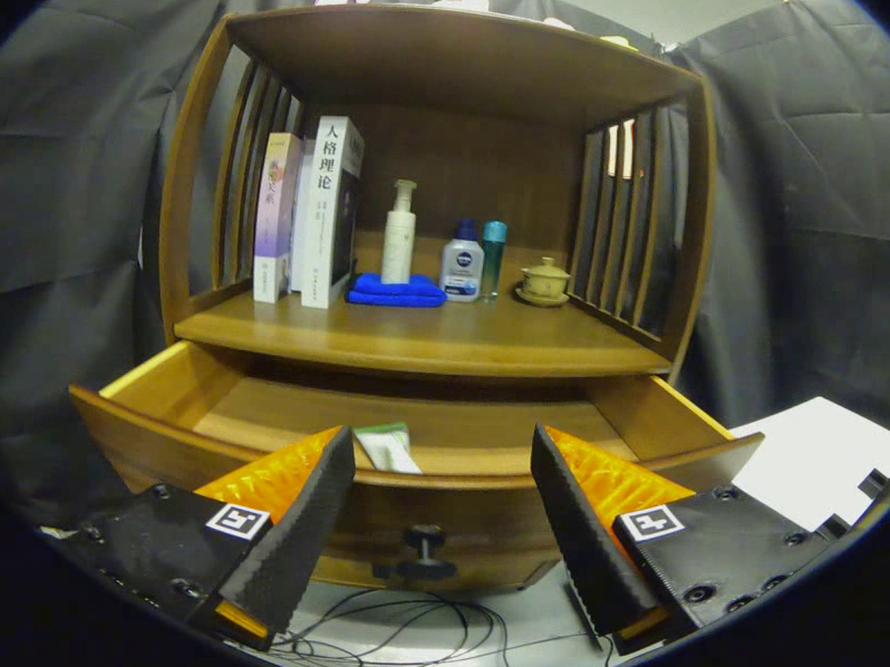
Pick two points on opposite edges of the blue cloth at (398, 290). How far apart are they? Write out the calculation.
True span ≈ 12.5 cm
Opposite edges: (352, 288), (444, 292)
Span in pixels = √((444 − 352)² + (292 − 288)²) = 92 px
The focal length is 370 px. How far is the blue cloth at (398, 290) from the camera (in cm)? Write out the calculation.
Depth = focal length × true span ÷ span in pixels = 370 × 12.5 ÷ 92 = 50.3 cm
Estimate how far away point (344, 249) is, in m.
0.494
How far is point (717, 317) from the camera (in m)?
0.856
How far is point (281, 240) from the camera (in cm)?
42.1
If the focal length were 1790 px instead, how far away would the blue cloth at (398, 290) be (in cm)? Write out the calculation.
Depth = focal length × true span ÷ span in pixels = 1790 × 12.5 ÷ 92 = 243.2 cm
